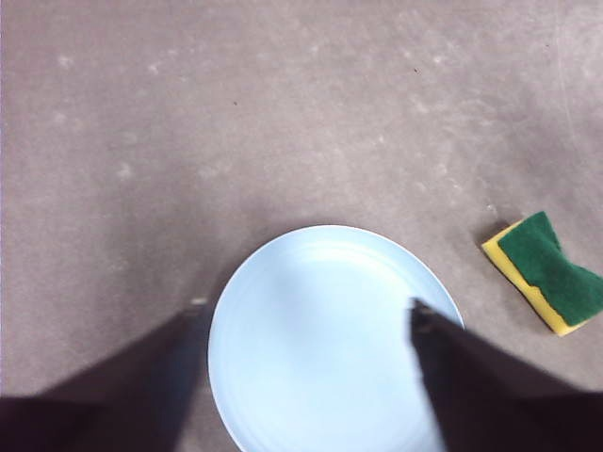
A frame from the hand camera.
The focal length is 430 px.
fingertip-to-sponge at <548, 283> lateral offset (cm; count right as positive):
21.1
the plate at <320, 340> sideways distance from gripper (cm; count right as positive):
0.8
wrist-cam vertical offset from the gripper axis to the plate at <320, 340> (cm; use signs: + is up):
-13.1
